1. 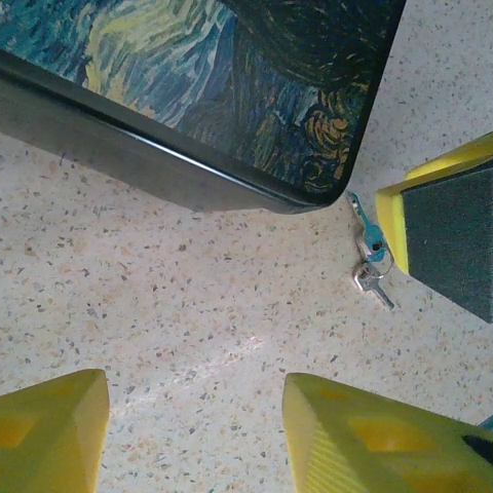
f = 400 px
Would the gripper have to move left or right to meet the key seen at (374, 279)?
right
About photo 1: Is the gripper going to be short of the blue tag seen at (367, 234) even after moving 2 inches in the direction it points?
yes
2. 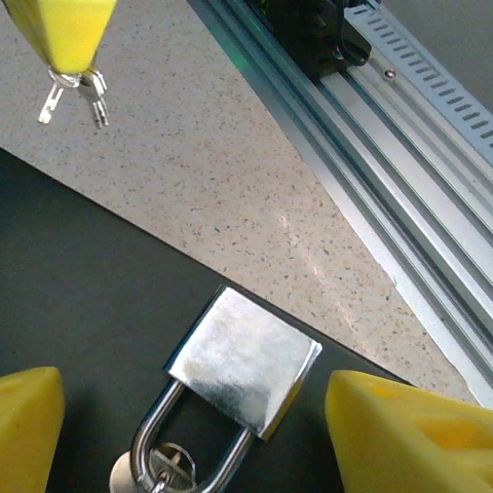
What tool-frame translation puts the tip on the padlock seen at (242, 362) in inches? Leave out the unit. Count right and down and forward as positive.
[+0.5, -0.2, +0.2]
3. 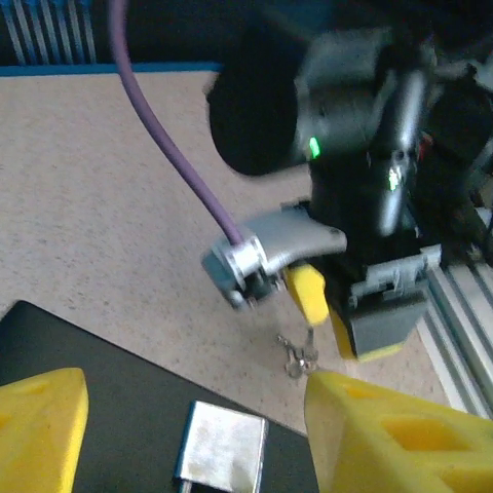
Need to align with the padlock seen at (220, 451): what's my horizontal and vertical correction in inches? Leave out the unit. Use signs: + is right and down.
[+0.4, +2.1]
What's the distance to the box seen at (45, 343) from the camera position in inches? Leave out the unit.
6.8
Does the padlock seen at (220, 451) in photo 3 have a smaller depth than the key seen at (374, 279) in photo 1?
yes
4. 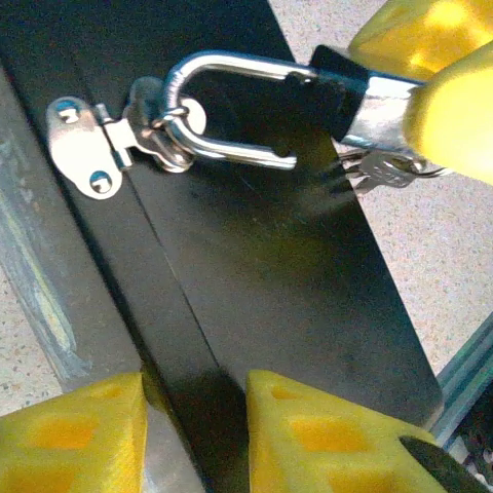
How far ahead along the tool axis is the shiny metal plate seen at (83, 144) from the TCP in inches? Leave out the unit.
0.8
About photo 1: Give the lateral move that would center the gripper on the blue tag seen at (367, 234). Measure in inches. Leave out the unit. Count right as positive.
+3.8
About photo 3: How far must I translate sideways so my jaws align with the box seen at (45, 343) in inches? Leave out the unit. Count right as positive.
-2.6
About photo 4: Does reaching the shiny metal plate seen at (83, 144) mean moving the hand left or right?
left
